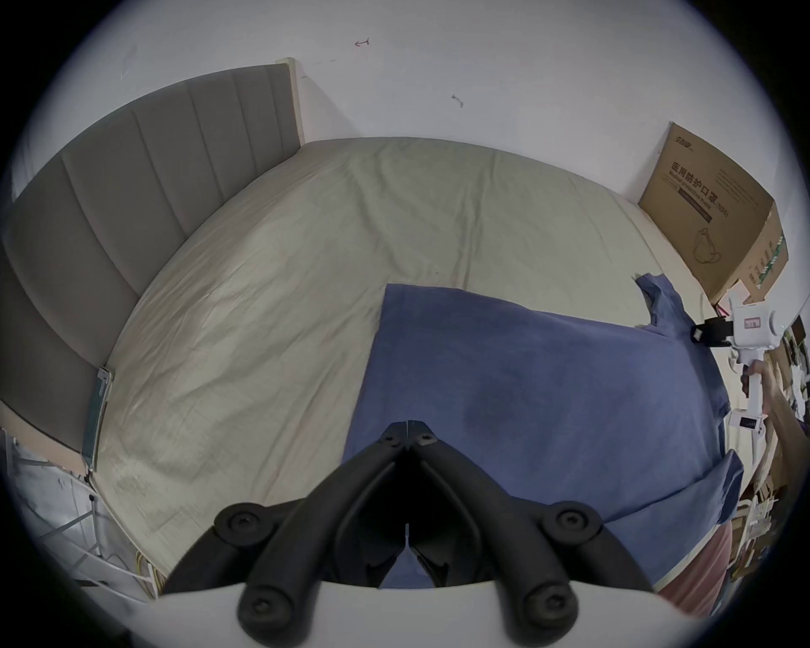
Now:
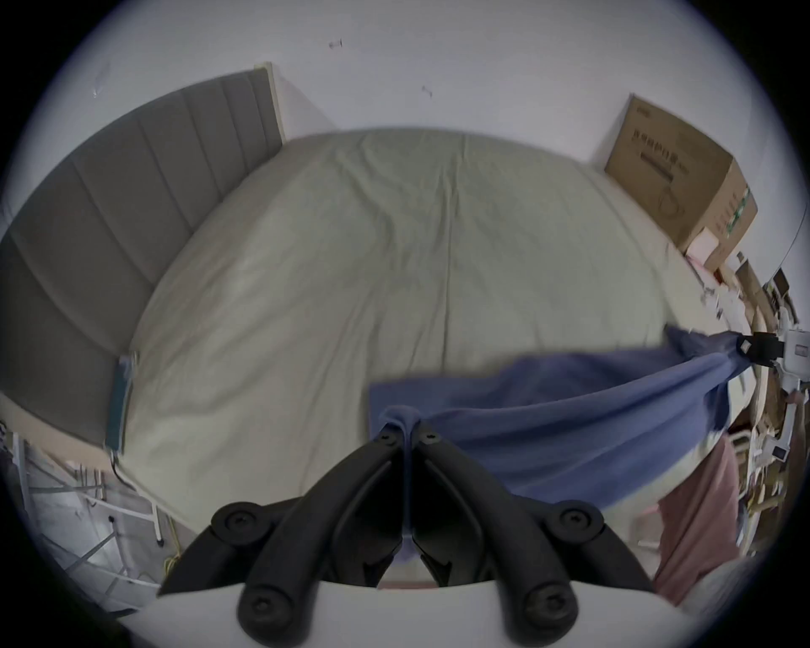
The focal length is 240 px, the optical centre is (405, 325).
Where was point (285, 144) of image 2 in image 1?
[302, 147]
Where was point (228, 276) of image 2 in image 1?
[203, 300]
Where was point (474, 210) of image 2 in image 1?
[499, 245]
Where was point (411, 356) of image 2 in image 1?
hidden
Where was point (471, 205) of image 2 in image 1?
[496, 238]
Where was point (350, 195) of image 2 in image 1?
[353, 213]
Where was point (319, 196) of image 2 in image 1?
[318, 211]
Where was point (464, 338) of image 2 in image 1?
hidden
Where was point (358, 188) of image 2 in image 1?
[364, 205]
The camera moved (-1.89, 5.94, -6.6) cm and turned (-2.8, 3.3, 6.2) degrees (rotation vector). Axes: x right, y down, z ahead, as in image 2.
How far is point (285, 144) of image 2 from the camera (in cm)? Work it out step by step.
In image 1: (302, 147)
Lens distortion: too large to triangulate
Estimated depth: about 68.3 cm
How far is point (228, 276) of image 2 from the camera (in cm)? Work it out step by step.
In image 1: (203, 300)
Lens distortion: too large to triangulate
Estimated depth: about 29.5 cm
